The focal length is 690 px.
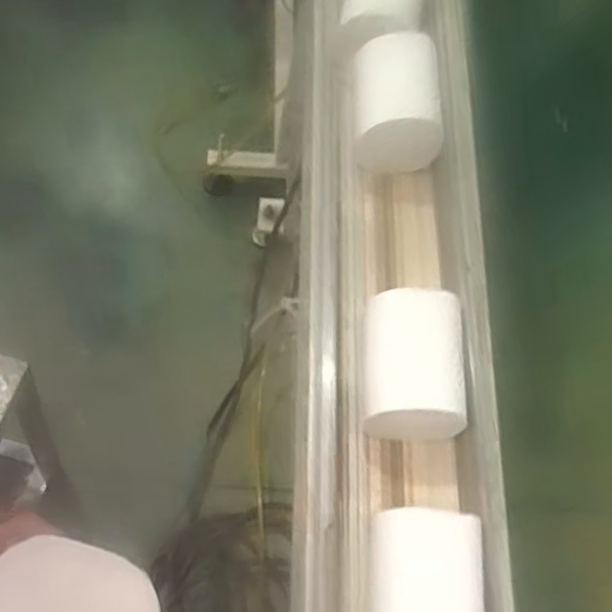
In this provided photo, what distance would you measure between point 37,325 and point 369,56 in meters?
1.61

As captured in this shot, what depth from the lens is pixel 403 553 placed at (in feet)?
1.96

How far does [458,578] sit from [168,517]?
3.897 feet

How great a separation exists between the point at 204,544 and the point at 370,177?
1022mm

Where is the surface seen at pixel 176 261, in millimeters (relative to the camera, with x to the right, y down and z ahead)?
(-407, -134, 2181)

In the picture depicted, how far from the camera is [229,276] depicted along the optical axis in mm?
2152

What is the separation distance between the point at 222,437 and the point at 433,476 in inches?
44.74

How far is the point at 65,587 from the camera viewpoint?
33.5 cm

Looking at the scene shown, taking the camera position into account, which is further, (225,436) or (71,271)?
(71,271)

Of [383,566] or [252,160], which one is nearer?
[383,566]

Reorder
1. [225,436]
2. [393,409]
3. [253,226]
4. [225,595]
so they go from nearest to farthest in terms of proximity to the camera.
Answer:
[393,409] → [225,595] → [225,436] → [253,226]

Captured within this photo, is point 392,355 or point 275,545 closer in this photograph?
point 392,355

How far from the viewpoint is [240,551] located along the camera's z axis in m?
1.58

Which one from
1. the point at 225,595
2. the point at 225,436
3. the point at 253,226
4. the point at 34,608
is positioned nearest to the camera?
the point at 34,608

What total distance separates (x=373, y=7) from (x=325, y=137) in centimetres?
17.7

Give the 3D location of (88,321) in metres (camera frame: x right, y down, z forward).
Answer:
(-0.702, 0.046, 2.183)

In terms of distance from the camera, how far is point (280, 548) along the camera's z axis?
62.51 inches

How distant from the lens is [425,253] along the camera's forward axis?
0.88 meters

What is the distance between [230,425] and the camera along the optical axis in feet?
5.89

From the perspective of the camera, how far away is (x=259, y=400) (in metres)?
1.83

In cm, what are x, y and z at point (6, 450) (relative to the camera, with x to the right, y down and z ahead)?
(-69.3, 32.7, 149.1)

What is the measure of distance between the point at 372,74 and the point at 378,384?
44.9 centimetres

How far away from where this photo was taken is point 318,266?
891mm
